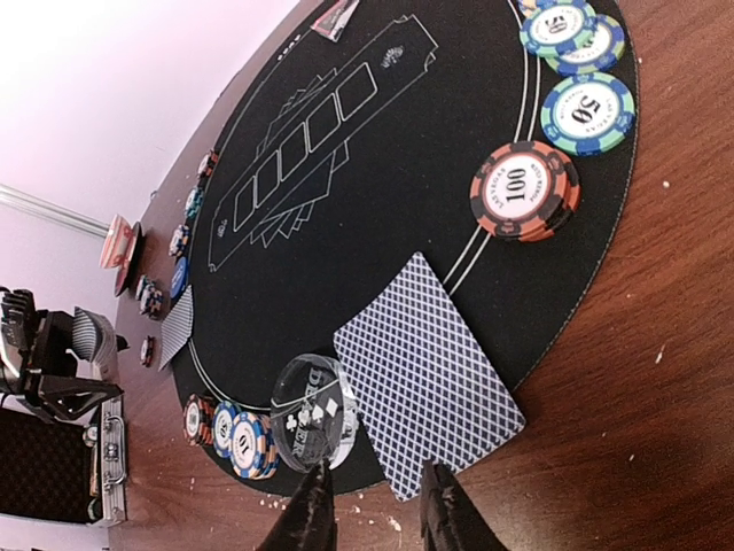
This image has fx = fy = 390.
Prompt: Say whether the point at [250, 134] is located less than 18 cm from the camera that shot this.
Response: no

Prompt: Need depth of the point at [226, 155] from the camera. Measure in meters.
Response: It's roughly 0.418 m from the lens.

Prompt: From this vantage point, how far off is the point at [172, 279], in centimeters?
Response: Roughly 41.7 cm.

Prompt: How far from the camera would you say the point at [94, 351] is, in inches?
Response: It's about 10.4 in away.

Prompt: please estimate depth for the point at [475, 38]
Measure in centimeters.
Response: Depth: 18.7 cm.

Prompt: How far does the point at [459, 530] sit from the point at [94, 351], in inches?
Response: roughly 12.7 in

